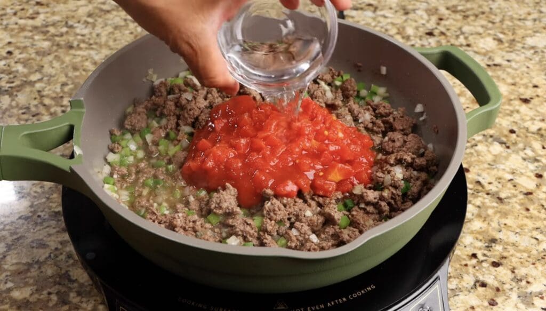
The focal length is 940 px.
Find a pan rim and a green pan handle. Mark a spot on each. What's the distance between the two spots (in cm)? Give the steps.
Pan rim: pixel (290, 252), depth: about 62.7 cm
Green pan handle: pixel (471, 82), depth: about 77.6 cm
Offset in the image plane: about 19.7 cm
Depth offset = 77.6 - 62.7 = 14.9 cm
Distance = sqrt(offset in the image plane^2 + depth offset^2) = sqrt(19.7^2 + 14.9^2) = 24.7 cm
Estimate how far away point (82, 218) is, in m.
0.75
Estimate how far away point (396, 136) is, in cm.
80.4
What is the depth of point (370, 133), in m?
0.83
